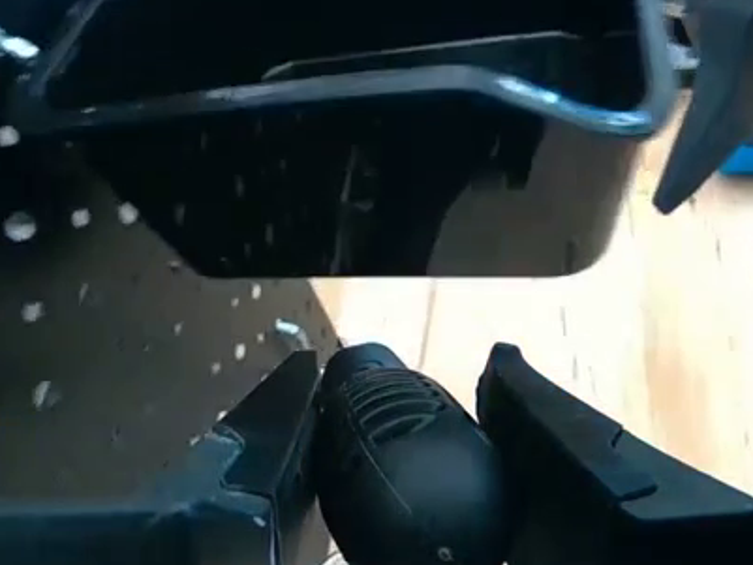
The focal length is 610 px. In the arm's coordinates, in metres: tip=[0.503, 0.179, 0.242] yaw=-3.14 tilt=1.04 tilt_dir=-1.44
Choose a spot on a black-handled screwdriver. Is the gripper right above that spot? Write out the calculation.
Black-handled screwdriver: pixel (397, 466)
Going straight down, the gripper lands: below the picture
Gap right in the picture ≈ 0.000 m
Gap up in the picture ≈ -0.023 m, after correcting for the viewing angle (in raw pixels, the point is above the landing spot)
Picture right, in the arm's axes = (cos(yaw), sin(yaw)) = (cos(-3.14), sin(-3.14)) = (-1.000, -0.002)
Picture up, in the arm's axes = (-sin(yaw), cos(yaw)) = (0.002, -1.000)
Move = gap right × picture right + gap up × picture up = 0.000 × (-1.000, -0.002) + (-0.023) × (0.002, -1.000) = (0.000, 0.023) m
Goal = tip + move = (0.503, 0.179) + (0.000, 0.023) = (0.503, 0.202) m
Length of the move = √(0.000² + 0.023²) = 0.023 m
Lined up (within 0.02 m)? 0.023 ≥ 0.02, so no
